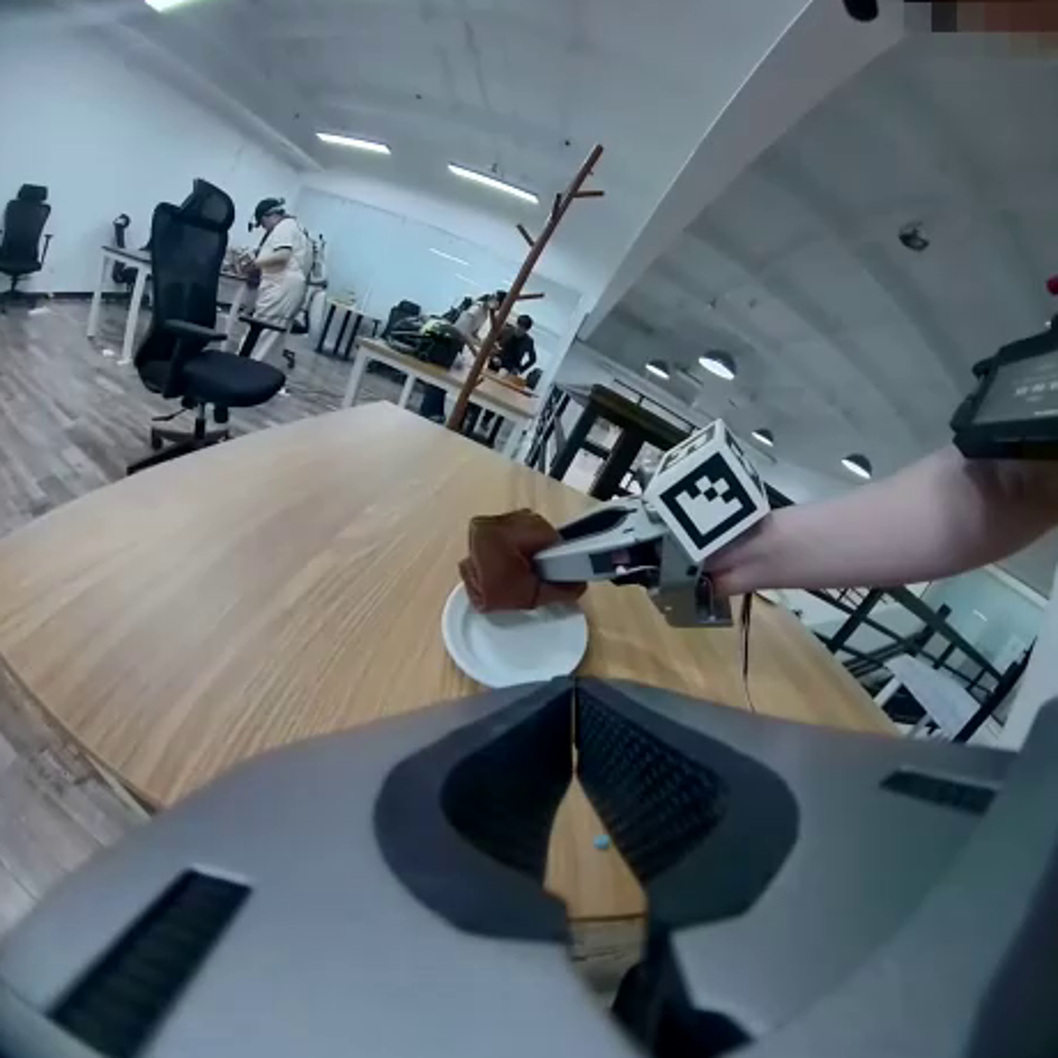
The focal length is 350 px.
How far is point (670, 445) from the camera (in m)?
0.932
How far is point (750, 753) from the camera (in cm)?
5.7
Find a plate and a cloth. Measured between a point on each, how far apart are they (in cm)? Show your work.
Plate: pixel (516, 640), depth ~ 29.5 cm
Cloth: pixel (507, 562), depth ~ 27.3 cm
Difference in the image plane ~ 7.5 cm
Depth difference = 29.5 - 27.3 = 2.2 cm
Distance = sqrt(difference in the image plane**2 + depth difference**2) = sqrt(7.5**2 + 2.2**2) = 7.8 cm
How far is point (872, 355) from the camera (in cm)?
353.6
